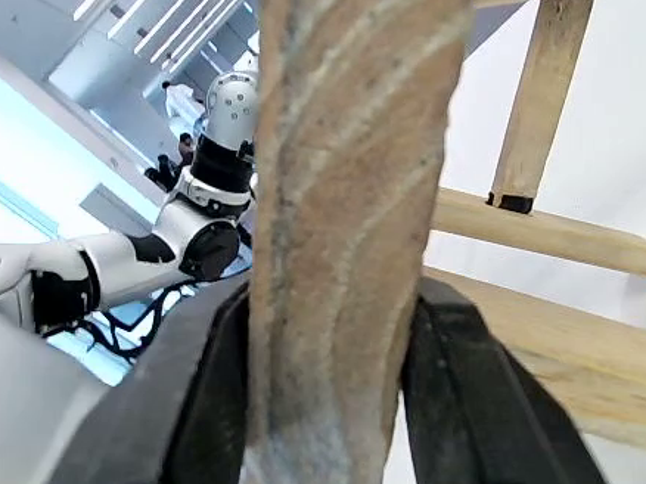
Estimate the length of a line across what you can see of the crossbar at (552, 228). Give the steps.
Actual size ~ 2.1 cm
Edges: (547, 254), (555, 215)
Size in pixels = sqrt((555 - 547)**2 + (254 - 215)**2) = 40 px
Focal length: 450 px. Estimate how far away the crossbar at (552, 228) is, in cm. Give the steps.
Distance = focal length * actual size / size in pixels = 450 * 2.1 / 40 = 23.6 cm
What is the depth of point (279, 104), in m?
0.066
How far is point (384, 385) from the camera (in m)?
0.078
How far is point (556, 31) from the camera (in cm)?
18.6
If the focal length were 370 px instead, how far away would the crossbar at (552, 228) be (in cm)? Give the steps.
Distance = focal length * actual size / size in pixels = 370 * 2.1 / 40 = 19.4 cm
